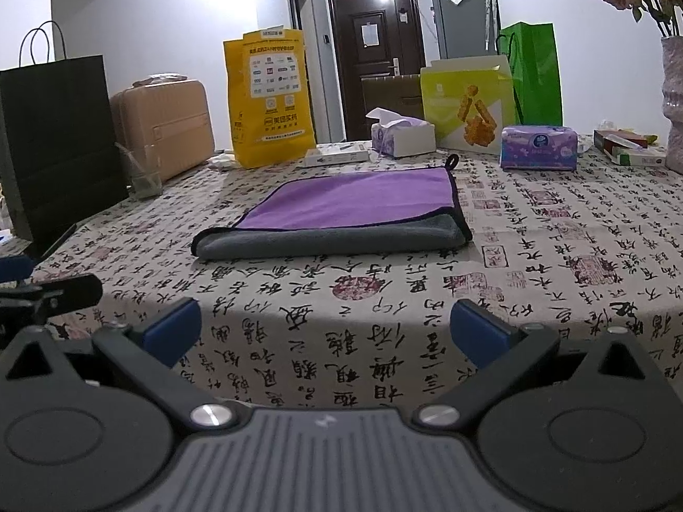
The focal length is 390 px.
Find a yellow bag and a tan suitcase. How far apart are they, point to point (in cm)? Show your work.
Yellow bag: pixel (272, 129), depth ≈ 84.4 cm
Tan suitcase: pixel (168, 115), depth ≈ 85.3 cm
Gap in the image plane ≈ 26.2 cm
Depth gap = 85.3 − 84.4 = 0.9 cm
Total distance = √(gap in the image plane² + depth gap²) = √(26.2² + 0.9²) = 26.2 cm
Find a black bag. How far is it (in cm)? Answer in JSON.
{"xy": [49, 115], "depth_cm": 57.2}
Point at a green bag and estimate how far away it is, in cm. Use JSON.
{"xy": [530, 47], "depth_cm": 65.5}
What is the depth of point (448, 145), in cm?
80.2
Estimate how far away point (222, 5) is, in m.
2.912
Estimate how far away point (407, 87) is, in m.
1.483
